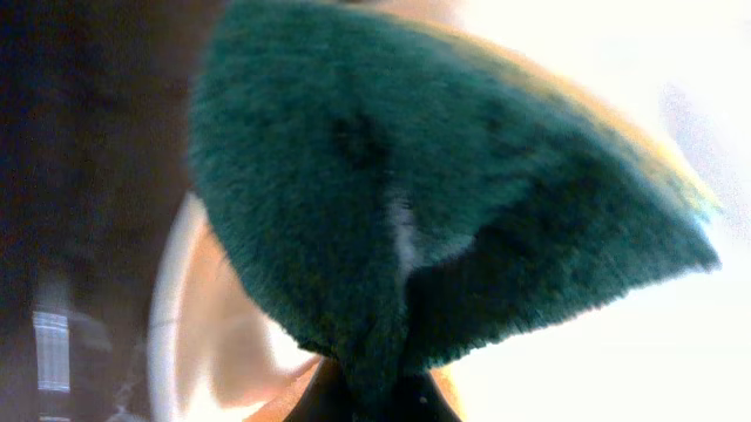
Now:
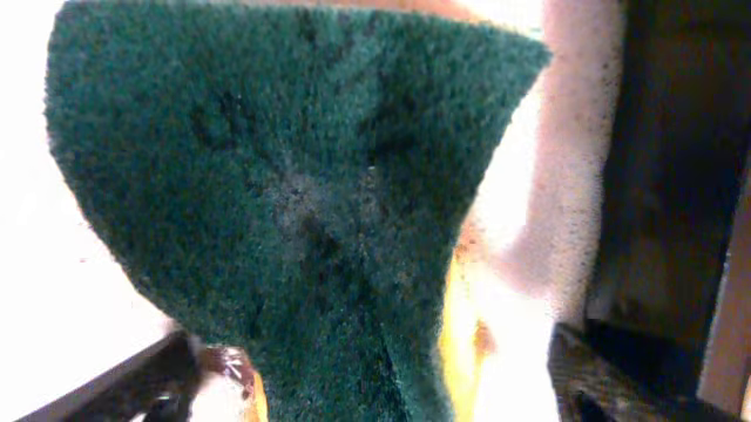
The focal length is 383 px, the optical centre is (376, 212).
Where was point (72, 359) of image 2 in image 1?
out of view
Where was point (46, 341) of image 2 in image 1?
out of view
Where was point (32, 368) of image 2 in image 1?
out of view
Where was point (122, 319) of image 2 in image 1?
out of view
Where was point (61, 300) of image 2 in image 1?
out of view
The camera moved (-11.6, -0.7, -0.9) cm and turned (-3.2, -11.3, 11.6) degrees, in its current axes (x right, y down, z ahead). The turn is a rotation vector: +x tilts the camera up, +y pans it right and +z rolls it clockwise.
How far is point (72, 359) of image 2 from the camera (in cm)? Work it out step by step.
Same point in image 1: out of view, so can't triangulate
Depth ≈ 8.2 cm
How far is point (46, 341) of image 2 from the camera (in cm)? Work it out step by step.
Same point in image 1: out of view, so can't triangulate
Depth ≈ 8.0 cm
